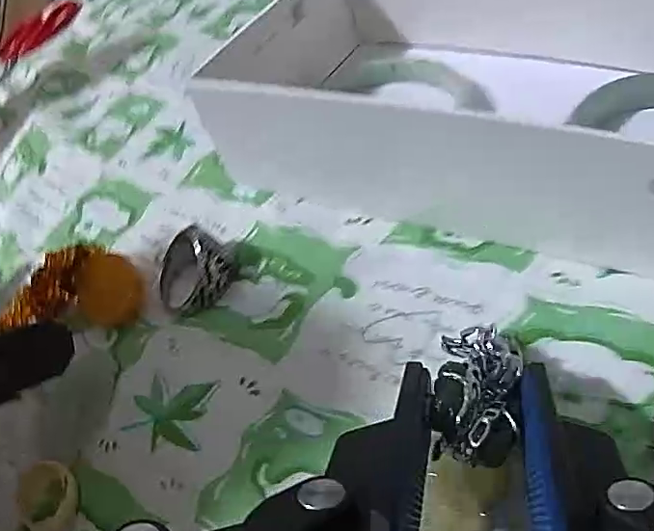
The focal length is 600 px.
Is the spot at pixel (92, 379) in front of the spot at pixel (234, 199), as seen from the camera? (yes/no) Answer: Yes
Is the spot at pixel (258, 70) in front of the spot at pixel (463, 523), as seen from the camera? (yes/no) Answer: No
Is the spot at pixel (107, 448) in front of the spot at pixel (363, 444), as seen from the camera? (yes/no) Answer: No
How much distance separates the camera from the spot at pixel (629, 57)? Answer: ~182 millimetres
